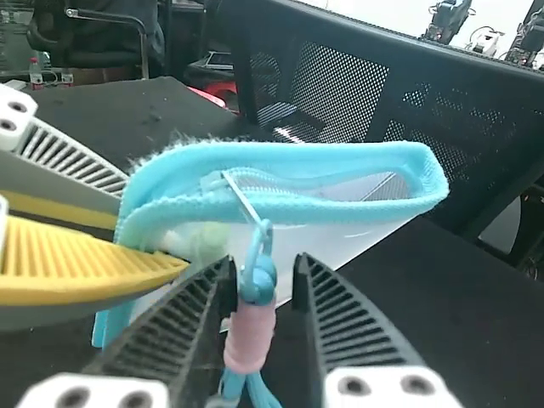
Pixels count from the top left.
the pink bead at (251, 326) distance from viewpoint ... 13.7 cm
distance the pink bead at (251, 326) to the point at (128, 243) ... 5.2 cm
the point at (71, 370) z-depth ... 25.2 cm
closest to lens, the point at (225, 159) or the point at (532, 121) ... the point at (225, 159)
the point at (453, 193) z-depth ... 49.5 cm
